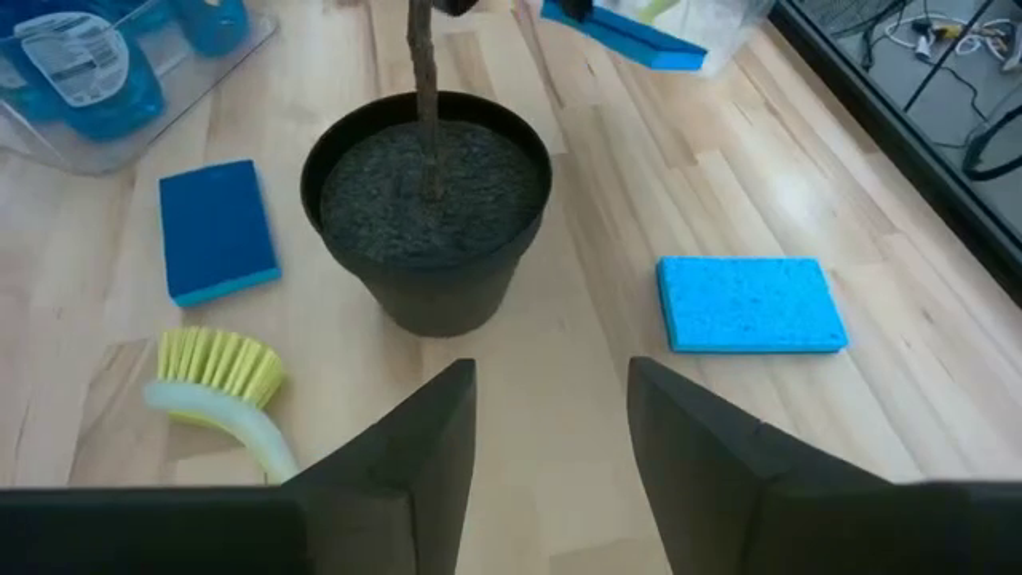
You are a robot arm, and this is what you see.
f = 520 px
- If this photo were printed across a two-page spread, which page would the blue rectangular sponge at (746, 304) be on, left or right?
= right
- Turn this picture through a half turn: is the blue rectangular sponge then on the right or left of it?
= left
